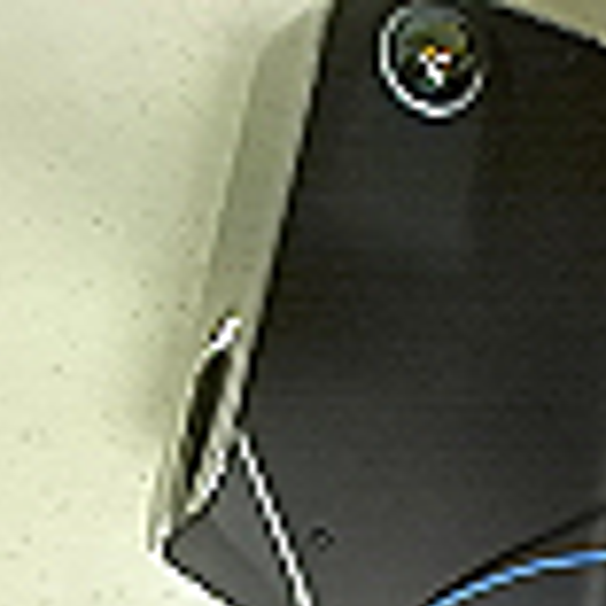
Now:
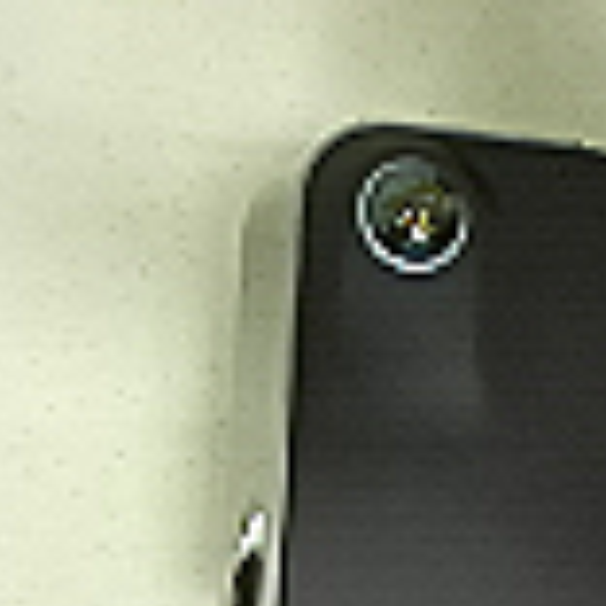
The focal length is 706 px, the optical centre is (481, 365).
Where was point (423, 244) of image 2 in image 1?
[437, 84]
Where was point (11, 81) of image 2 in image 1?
out of view
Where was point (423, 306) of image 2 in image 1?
[425, 146]
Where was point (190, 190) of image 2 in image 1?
[201, 37]
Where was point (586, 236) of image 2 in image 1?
[588, 123]
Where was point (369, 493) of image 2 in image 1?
[345, 308]
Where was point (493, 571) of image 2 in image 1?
[448, 403]
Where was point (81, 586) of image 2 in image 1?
[31, 403]
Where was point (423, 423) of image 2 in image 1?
[406, 256]
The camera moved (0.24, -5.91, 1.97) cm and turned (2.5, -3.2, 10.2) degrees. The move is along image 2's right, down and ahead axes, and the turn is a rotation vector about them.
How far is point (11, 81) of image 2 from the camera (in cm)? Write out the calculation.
Match in image 1: out of view, so can't triangulate
Depth by eye ≈ 57.7 cm
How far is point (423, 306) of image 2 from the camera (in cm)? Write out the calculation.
Match in image 1: (425, 146)
Lens distortion: small
With the camera's turn undone = (425, 146) rotated by (-2.5, 3.2, -10.2) degrees = (430, 190)
Disparity in y = 190 − 306 = -116 px
Pixels from centre = 190 − 365 = -175 px
Depth = (focal length × move down − pixels from centre × move ahead) ÷ disparity = (706 × (-5.91) − (-175) × 1.97) ÷ (-116) = (-4172.46 − (-344.75)) ÷ (-116) = -3827.71 ÷ (-116) = 33.0 cm
